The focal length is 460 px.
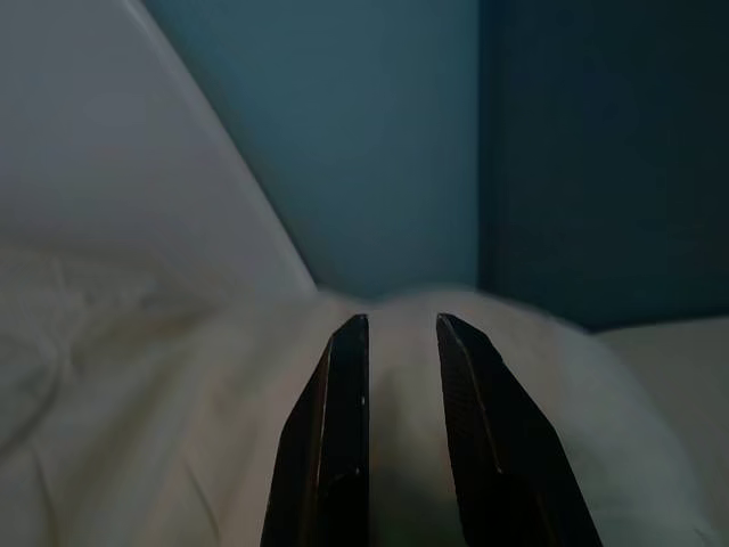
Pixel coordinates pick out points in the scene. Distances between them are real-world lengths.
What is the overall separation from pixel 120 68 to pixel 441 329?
362 mm

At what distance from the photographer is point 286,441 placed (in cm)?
7.4

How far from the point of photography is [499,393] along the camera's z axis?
0.077 metres

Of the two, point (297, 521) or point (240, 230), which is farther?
point (240, 230)

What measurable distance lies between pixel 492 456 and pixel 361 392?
0.023m

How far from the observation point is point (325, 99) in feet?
1.386

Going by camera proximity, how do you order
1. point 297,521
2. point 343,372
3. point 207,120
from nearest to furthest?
point 297,521, point 343,372, point 207,120

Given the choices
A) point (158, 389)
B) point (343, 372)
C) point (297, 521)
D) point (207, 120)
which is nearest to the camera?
point (297, 521)

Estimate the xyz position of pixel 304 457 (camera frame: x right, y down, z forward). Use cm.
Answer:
(-0.9, 2.8, 6.8)

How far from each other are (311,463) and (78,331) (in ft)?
0.457

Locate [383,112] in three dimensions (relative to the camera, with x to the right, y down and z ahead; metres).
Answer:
(0.017, -0.145, 0.429)

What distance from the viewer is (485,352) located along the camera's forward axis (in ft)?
0.284

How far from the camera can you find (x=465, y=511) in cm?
7.8

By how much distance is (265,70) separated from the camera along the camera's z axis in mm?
408

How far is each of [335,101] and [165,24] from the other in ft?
0.489

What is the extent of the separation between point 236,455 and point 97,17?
0.358 meters

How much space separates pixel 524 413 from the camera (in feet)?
0.243

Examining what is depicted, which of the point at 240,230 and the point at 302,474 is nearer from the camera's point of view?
the point at 302,474

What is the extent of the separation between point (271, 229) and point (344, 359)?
1.106ft

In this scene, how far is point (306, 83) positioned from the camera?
0.415 meters

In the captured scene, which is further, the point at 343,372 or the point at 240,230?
the point at 240,230

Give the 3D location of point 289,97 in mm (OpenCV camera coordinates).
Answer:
(-69, -156, 421)

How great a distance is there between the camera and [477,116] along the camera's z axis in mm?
416
